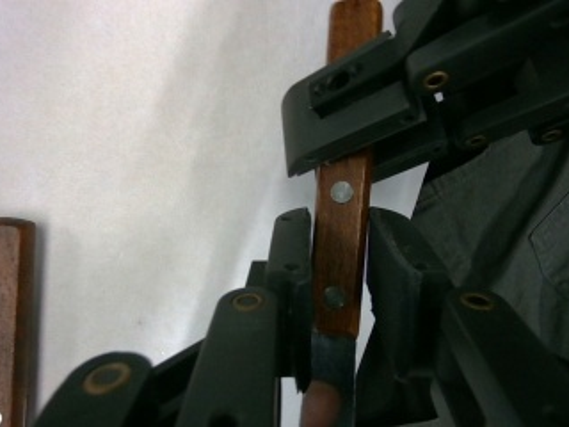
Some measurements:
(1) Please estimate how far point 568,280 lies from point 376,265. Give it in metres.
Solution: approx. 0.189 metres
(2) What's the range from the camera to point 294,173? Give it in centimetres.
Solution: approx. 9.9 centimetres
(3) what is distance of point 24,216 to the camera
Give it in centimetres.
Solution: approx. 13.2 centimetres
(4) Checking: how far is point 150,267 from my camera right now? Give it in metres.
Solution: approx. 0.141 metres
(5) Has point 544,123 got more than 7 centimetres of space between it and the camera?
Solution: yes
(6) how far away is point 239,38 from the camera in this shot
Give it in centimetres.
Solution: approx. 14.2 centimetres
